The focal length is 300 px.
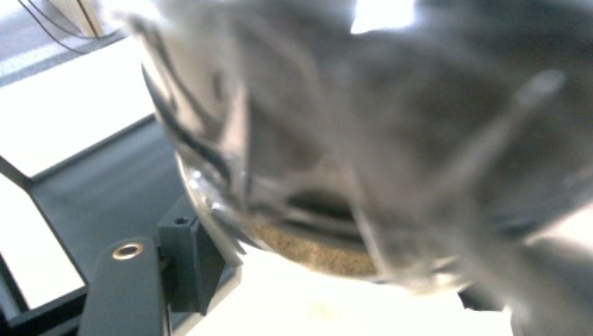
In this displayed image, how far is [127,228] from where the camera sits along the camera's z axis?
26.9cm

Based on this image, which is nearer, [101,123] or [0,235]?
[0,235]

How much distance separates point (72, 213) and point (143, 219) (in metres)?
0.07

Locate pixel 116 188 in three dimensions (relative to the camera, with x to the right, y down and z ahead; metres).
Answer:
(-0.177, 0.020, 0.296)

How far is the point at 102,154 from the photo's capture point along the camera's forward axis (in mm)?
319

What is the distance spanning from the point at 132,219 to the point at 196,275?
24.2cm

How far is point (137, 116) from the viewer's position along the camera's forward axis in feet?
1.15

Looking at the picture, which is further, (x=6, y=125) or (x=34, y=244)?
(x=6, y=125)

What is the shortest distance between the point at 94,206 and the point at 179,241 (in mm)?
266

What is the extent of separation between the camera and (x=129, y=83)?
386 millimetres

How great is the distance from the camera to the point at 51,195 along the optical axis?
0.29 meters

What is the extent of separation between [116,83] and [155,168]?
15.6 cm

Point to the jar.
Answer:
(364, 161)

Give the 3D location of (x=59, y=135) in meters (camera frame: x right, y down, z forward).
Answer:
(-0.260, -0.036, 0.329)

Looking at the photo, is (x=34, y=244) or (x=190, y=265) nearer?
(x=190, y=265)

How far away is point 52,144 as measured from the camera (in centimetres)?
32.1

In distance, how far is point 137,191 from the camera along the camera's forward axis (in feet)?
0.97

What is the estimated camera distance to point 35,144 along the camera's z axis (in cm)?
32.0
